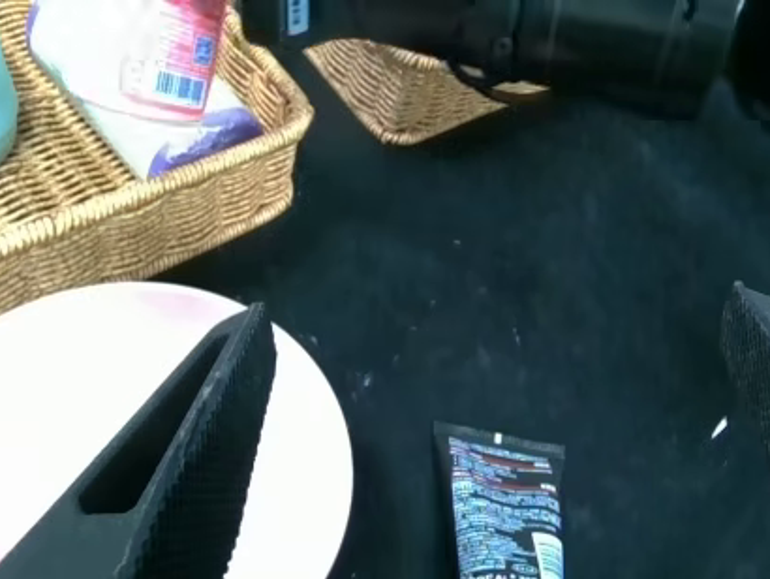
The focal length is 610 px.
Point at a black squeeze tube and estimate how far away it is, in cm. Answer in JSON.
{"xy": [500, 469], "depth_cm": 31.1}
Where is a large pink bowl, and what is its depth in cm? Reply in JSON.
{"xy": [6, 414], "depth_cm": 22.6}
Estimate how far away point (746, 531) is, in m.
0.355
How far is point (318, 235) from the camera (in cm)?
35.3
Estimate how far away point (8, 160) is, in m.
0.305
